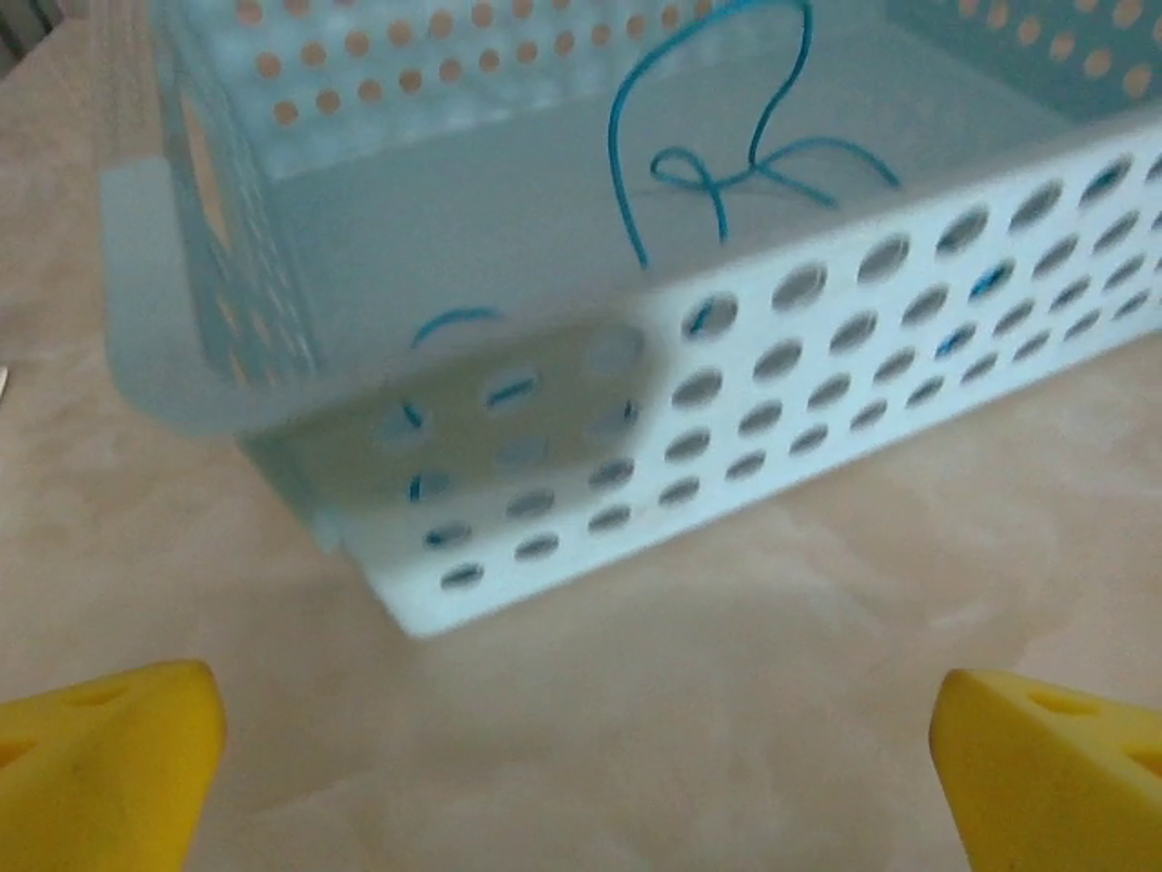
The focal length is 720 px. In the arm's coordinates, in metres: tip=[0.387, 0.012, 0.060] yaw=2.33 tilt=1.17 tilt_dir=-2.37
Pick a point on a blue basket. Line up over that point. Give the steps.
Blue basket: pixel (763, 418)
Spot straight below the gripper: (579, 796)
Error right in the image ≈ 0.034 m
Error up in the image ≈ 0.053 m
Image right, in the arm's axes = (cos(yaw), sin(yaw)) = (cos(2.33), sin(2.33)) = (-0.688, 0.725)
Image up, in the arm's axes = (-sin(yaw), cos(yaw)) = (-0.725, -0.688)
Move = error right × image right + error up × image up = 0.034 × (-0.688, 0.725) + 0.053 × (-0.725, -0.688) = (-0.062, -0.012) m
Target = tip + move = (0.387, 0.012) + (-0.062, -0.012) = (0.325, 0.000) m
Length of the move = √((-0.062)² + (-0.012)²) = 0.063 m
Lined up to begin with (within 0.02 m)? 0.063 ≥ 0.02, so no
